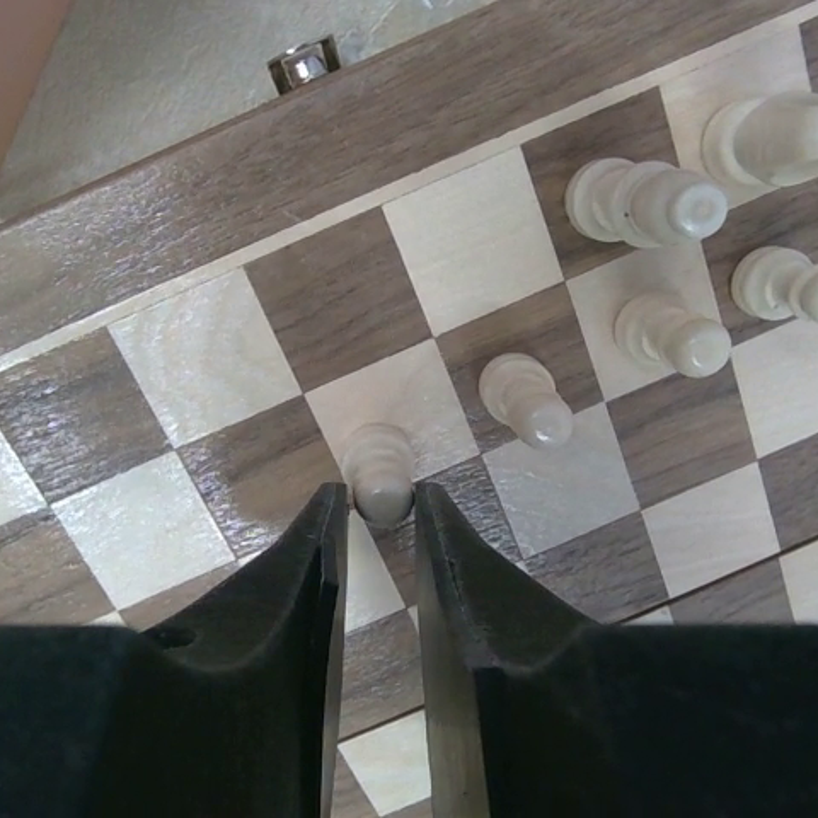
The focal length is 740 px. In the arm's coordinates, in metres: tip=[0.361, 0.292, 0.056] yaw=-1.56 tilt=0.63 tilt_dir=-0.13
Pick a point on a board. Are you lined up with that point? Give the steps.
Board: pixel (36, 433)
Spot straight below the gripper: (378, 486)
Gap right in the image ≈ -0.071 m
Gap up in the image ≈ 0.011 m
Image right, in the arm's axes = (cos(yaw), sin(yaw)) = (cos(-1.56), sin(-1.56)) = (0.011, -1.000)
Image up, in the arm's axes = (-sin(yaw), cos(yaw)) = (1.000, 0.011)
Move = gap right * image right + gap up * image up = -0.071 * (0.011, -1.000) + 0.011 * (1.000, 0.011) = (0.010, 0.071) m
Target = tip + move = (0.361, 0.292) + (0.010, 0.071) = (0.371, 0.363) m
Length of the move = sqrt(0.010^2 + 0.071^2) = 0.072 m
Lined up (within 0.02 m)? 0.072 >= 0.02, so no
